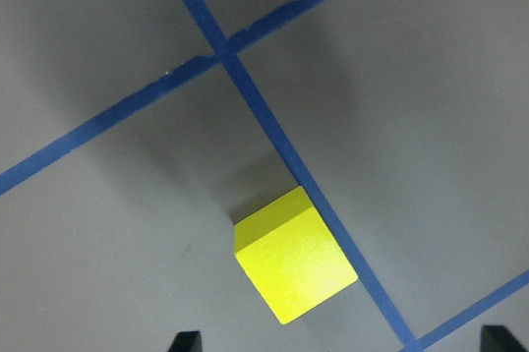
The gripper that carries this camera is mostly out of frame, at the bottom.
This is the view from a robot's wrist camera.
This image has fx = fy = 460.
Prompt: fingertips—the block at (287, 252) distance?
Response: Looks like 8.3 centimetres.

